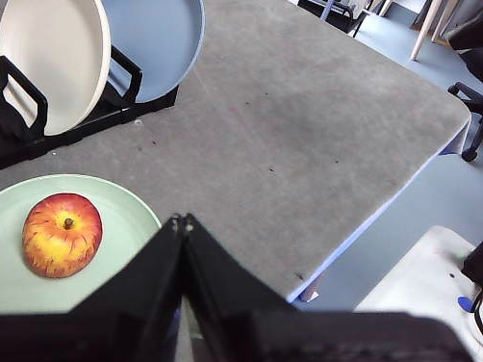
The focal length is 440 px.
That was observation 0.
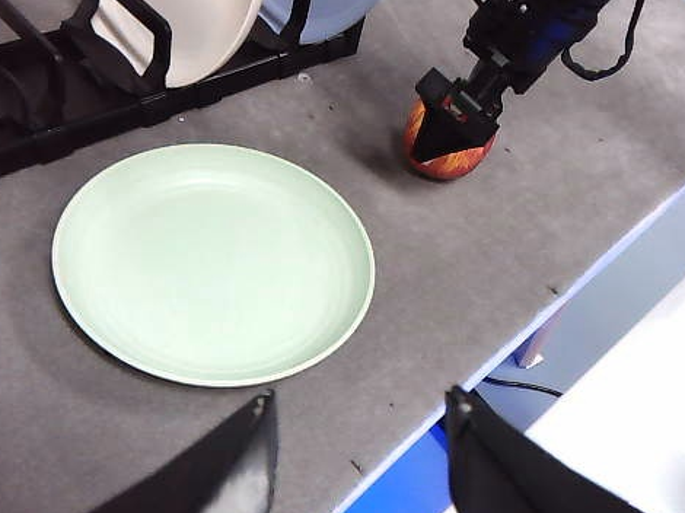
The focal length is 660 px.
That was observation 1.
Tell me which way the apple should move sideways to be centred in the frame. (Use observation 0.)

Right.

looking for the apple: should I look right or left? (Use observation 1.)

Right.

